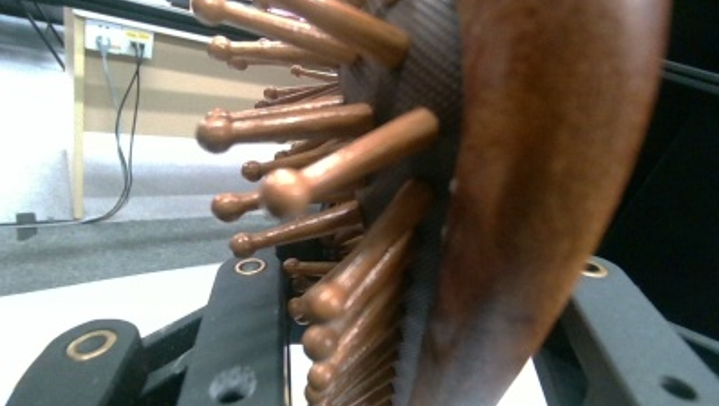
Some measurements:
Query: What depth would a depth sensor at the camera report for the spot at pixel column 223, row 74? (in cm) A rough figure will do. Leave out the unit.
Result: 137
Query: how about the spot at pixel column 56, row 36, is it farther than 600 cm from the camera
Result: no
Query: camera to the spot at pixel column 73, row 13 distance pls
(in cm) A rough figure will do. Leave out the unit.
Result: 107
Query: Depth comparison between the spot at pixel column 114, row 47 and the spot at pixel column 11, row 379: which is farther?
Result: spot at pixel column 114, row 47
Query: How far apart, point to point, are the spot at pixel column 11, row 379 and the spot at pixel column 223, row 74? (in cm) A rough figure will do. Leave out the unit.
Result: 128
Query: Can you tell how far the spot at pixel column 340, row 130 is from the camera? (in cm) A rough figure will do. Leave out the unit.
Result: 7
Query: Camera-to-spot at pixel column 156, row 98 range? (in cm) A rough figure will do. Leave out the unit.
Result: 129
Query: distance from the spot at pixel column 73, row 13 to the spot at pixel column 56, row 36? (in cm) A rough figure will do. Leave out the unit.
Result: 219
